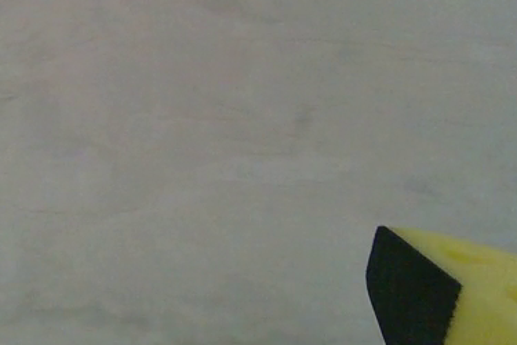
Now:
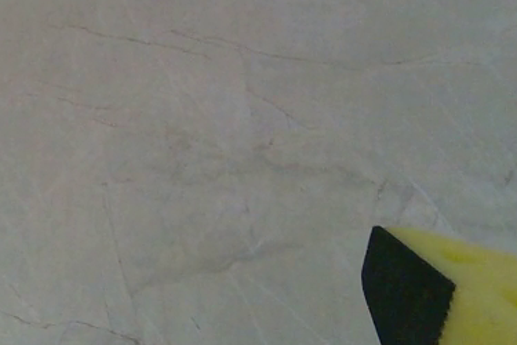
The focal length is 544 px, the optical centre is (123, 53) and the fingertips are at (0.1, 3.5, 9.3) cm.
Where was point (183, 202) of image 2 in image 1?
out of view
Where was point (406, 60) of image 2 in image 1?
[138, 206]
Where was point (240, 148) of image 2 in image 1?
[12, 298]
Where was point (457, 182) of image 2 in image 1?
[179, 309]
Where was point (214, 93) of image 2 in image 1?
out of view
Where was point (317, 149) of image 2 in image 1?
[74, 292]
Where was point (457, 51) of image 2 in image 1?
[174, 196]
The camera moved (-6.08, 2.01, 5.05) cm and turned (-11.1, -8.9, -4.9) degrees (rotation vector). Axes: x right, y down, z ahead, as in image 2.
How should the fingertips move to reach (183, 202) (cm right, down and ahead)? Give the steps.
Match in image 1: out of view, so can't triangulate
Depth by eye ≈ 20.5 cm
Right of the camera = (x - centre x) * depth / focal length = (183 - 123) * 20.5 / 544 = 2.3 cm
Down from the camera = (y - centre y) * depth / focal length = (202 - 53) * 20.5 / 544 = 5.6 cm
From the fingertips = (right, down, depth) - fingertips = (2.3, 5.6, 20.5) - (0.1, 3.5, 9.3) = (2.2, 2.1, 11.2) cm
Between the fingers? no
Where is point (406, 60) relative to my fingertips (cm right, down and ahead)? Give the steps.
Match in image 1: (138, 206)
Lens distortion: small
Corrected for the turn = (138, 206) rotated by (11.1, 8.9, 4.9) degrees = (213, 102)
Parallax in x = 213 - 406 = -193 px
Pixels from centre = 213 - 123 = 90 px
Depth = (focal length * move right - pixels from centre * move ahead) / parallax = (544 * (-6.08) - 90 * 5.05) / (-193) = (-3307.52 - 454.5) / (-193) = -3762.02 / (-193) = 19.5 cm
Right of the camera = (x - centre x) * depth / focal length = (406 - 123) * 19.5 / 544 = 10.1 cm
Down from the camera = (y - centre y) * depth / focal length = (60 - 53) * 19.5 / 544 = 0.3 cm
From the fingertips = (right, down, depth) - fingertips = (10.1, 0.3, 19.5) - (0.1, 3.5, 9.3) = (10.0, -3.2, 10.2) cm
Between the fingers? no
